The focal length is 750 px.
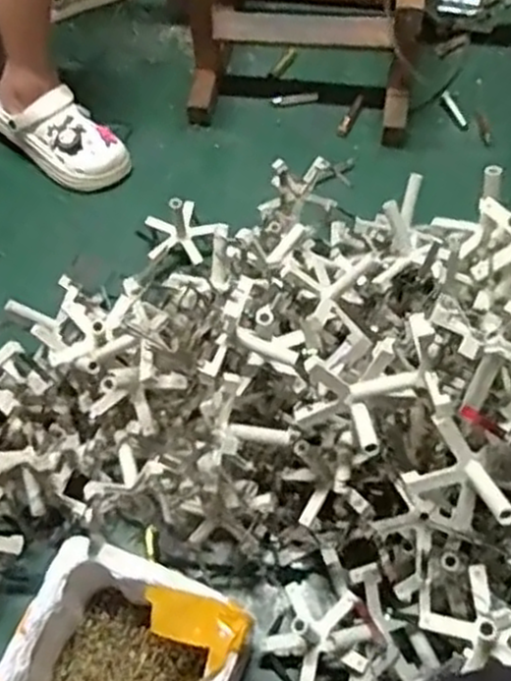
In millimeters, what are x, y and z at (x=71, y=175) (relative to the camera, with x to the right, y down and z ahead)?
(-277, -248, 1118)

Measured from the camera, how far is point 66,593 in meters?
0.716

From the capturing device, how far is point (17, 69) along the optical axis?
108.1 cm

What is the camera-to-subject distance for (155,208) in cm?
111.5

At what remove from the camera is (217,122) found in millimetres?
1217

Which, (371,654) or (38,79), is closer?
(371,654)

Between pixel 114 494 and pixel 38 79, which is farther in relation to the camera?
pixel 38 79

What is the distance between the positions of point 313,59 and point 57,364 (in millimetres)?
742

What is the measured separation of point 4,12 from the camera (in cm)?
100.4

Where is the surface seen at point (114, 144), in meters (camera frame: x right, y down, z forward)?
(-0.212, -0.293, 1.116)

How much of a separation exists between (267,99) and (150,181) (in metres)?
0.253

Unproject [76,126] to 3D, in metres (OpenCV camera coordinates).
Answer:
(-0.268, -0.320, 1.111)

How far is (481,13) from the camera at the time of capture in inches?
52.27

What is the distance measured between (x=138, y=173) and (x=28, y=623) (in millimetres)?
696

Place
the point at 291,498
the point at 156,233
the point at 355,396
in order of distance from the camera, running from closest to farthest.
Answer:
the point at 355,396 → the point at 291,498 → the point at 156,233

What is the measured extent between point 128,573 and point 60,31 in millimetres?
1082

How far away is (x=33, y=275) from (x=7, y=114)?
0.843 feet

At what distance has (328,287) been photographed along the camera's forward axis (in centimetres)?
76.9

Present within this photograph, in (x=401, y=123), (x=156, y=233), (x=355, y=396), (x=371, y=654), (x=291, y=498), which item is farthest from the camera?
(x=401, y=123)

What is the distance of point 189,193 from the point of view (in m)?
1.133

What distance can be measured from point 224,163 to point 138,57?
29.2cm

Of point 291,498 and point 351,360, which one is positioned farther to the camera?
point 291,498

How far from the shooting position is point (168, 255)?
1.027 m
